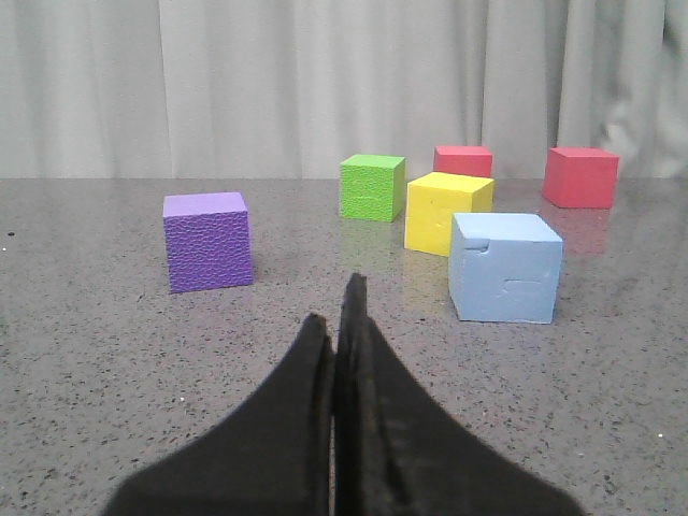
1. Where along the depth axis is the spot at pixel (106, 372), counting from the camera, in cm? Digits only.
29.8
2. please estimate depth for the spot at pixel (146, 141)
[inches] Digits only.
29.1
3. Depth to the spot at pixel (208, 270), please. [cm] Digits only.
39.5
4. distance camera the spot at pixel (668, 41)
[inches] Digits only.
28.8
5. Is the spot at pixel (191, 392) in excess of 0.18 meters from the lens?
yes
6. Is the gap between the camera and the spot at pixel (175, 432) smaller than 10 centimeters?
no
